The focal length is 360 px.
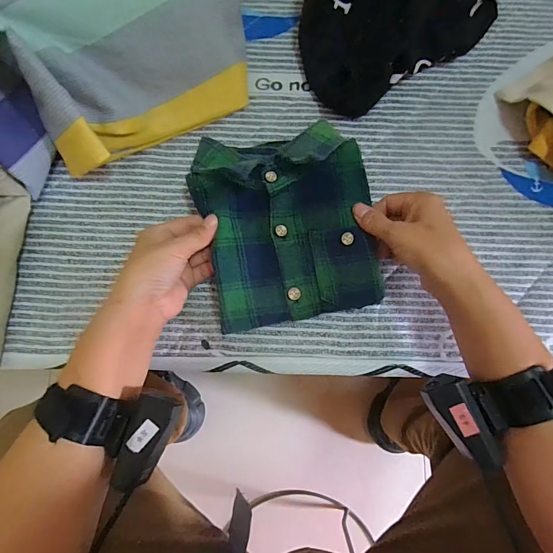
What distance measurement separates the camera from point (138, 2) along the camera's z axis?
0.345 meters

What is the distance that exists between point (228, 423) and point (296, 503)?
21.2cm

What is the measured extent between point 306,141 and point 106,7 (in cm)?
22.5

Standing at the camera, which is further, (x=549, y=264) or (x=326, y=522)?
(x=326, y=522)

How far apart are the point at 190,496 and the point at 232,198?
0.617 m

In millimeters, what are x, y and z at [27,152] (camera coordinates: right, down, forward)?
(-239, -119, 348)

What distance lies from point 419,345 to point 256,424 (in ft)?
1.631

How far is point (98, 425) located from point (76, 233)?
0.664 ft

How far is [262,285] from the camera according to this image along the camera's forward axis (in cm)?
33.7

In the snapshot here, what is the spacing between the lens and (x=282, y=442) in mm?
744

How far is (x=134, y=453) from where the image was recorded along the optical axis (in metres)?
0.270

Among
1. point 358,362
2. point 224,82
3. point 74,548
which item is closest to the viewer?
point 74,548

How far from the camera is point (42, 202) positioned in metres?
0.381

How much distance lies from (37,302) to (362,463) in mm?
644

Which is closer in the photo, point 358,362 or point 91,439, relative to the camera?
point 91,439

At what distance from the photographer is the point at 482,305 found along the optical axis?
271 mm

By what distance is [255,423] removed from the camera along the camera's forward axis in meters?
0.751

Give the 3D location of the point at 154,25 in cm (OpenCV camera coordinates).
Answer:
(-11.9, -24.5, 35.6)

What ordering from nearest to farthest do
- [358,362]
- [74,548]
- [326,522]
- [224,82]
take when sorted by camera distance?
1. [74,548]
2. [358,362]
3. [224,82]
4. [326,522]

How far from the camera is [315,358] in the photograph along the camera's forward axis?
356 mm

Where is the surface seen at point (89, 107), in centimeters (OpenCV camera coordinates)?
(-18.9, -17.1, 36.7)

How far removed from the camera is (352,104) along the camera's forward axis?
40.3 centimetres

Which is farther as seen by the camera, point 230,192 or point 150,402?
point 230,192
